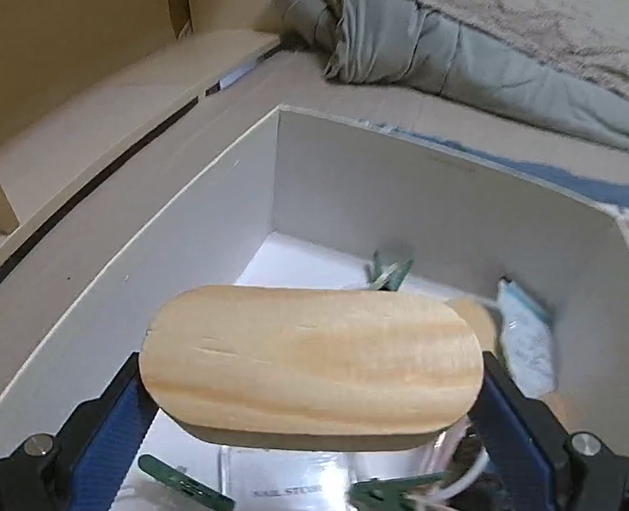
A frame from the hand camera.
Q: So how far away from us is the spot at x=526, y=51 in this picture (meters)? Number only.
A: 0.577
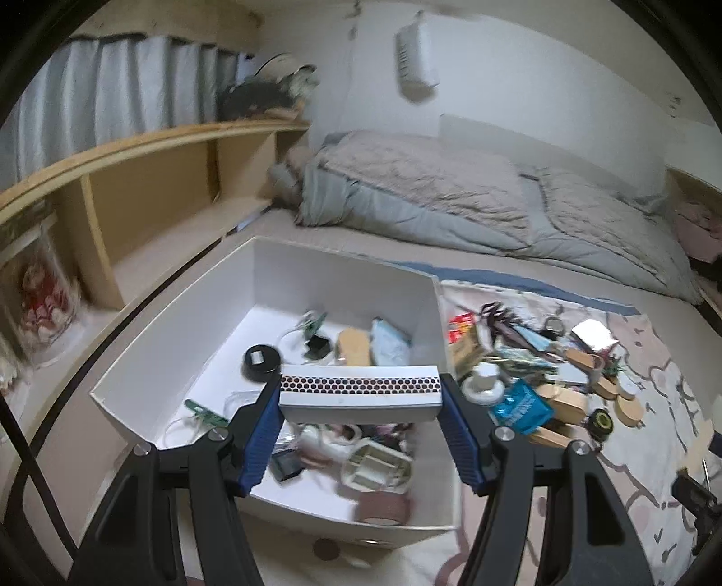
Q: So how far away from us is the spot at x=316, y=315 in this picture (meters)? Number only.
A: 0.412
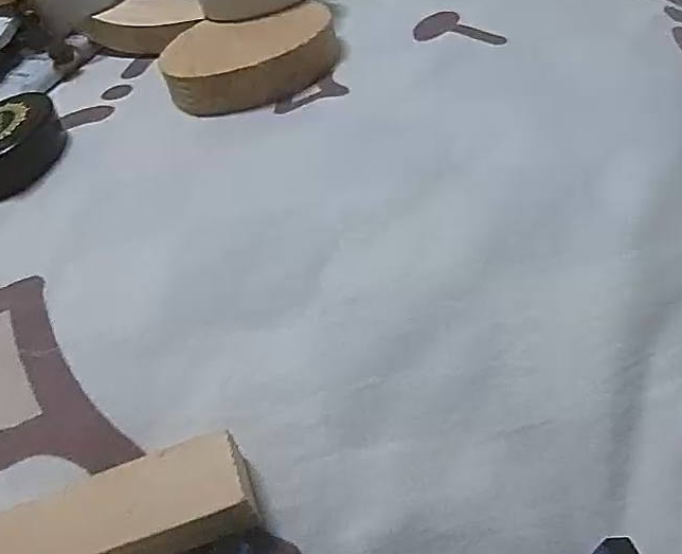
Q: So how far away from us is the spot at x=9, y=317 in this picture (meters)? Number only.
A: 0.171
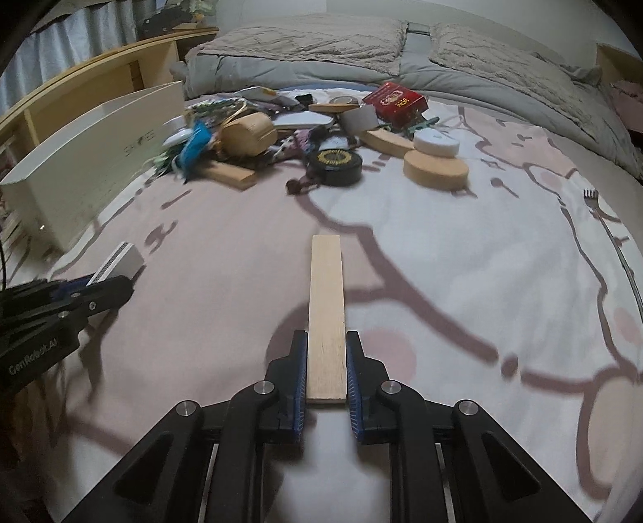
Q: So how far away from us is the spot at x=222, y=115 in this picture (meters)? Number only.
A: 0.245
